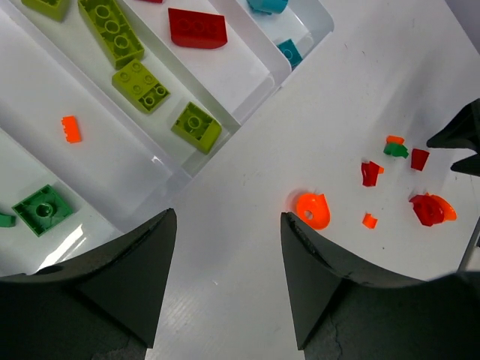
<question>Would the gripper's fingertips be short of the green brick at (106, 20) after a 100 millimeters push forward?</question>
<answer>Yep.</answer>
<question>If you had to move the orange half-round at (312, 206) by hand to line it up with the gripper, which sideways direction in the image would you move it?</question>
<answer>Left.</answer>
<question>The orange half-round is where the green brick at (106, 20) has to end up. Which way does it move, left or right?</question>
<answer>Right.</answer>
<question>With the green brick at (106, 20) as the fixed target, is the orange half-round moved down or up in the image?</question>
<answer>Up.</answer>
